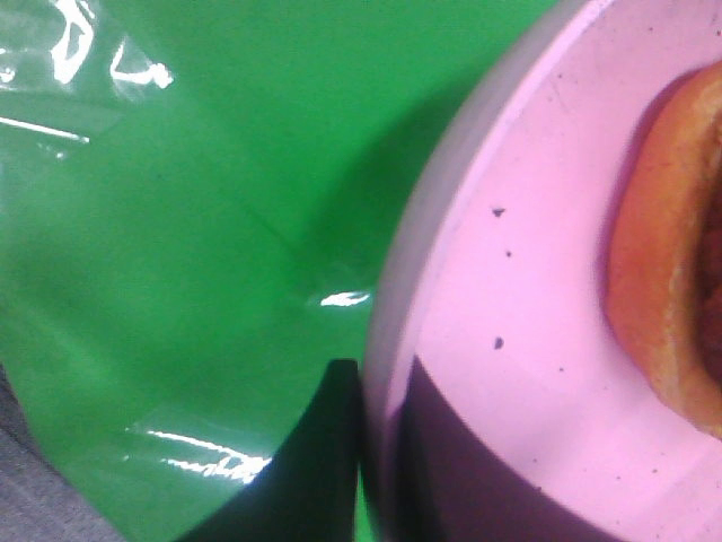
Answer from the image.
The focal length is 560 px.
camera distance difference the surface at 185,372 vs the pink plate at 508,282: 7.6 centimeters
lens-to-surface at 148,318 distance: 19.1 centimeters
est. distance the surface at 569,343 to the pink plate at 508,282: 2.7 centimeters
